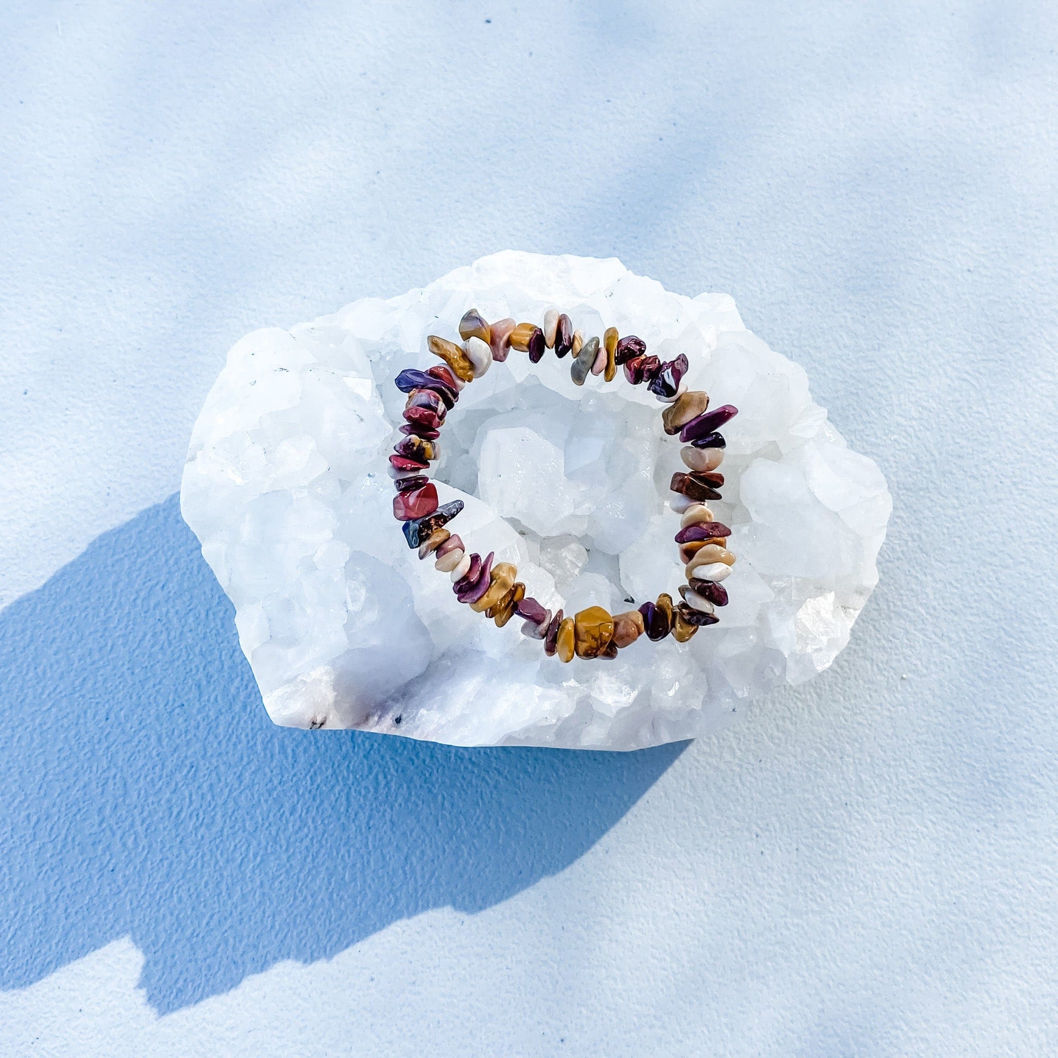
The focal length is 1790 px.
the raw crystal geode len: 13.5 cm.
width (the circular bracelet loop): 7.5 cm.
